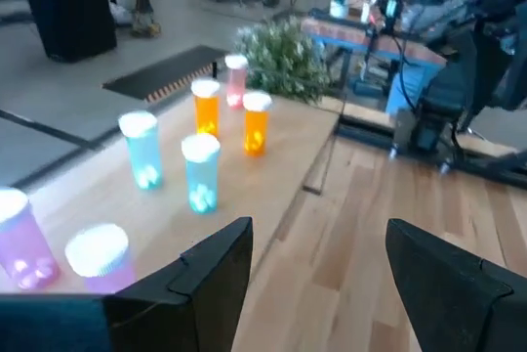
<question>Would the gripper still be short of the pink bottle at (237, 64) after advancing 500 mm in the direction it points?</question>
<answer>no</answer>
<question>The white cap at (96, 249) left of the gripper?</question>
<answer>yes</answer>
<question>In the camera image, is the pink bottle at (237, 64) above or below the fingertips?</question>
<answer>In the camera image, the pink bottle at (237, 64) is above the fingertips.</answer>
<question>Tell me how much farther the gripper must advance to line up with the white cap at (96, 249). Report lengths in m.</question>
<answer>Around 0.04 m to go.</answer>
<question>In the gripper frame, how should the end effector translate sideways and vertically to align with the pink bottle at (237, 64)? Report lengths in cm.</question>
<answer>Shift 8 cm to the left and 6 cm up.</answer>
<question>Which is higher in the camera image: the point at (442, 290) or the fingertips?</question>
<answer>In the camera image, the fingertips appear higher than the point at (442, 290).</answer>
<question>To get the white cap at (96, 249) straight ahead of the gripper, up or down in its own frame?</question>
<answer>In gripper coordinates, pointing straight at the white cap at (96, 249) requires the gripper to move down.</answer>
